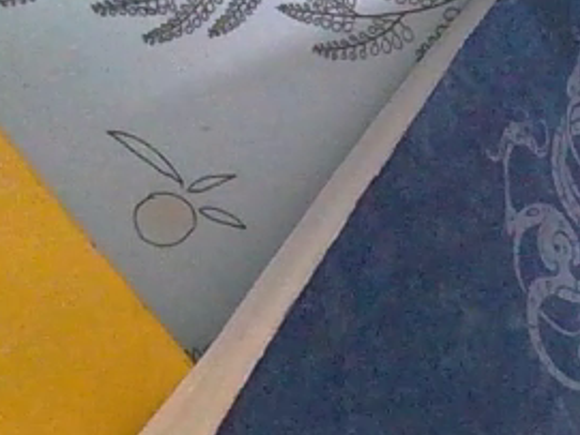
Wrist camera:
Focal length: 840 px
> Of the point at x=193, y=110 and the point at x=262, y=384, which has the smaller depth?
the point at x=262, y=384
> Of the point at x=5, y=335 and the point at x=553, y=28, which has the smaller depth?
the point at x=5, y=335
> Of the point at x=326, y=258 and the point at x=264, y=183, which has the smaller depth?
the point at x=326, y=258
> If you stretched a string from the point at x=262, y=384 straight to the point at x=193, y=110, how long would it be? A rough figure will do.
2 inches
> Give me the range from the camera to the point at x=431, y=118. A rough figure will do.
5 inches
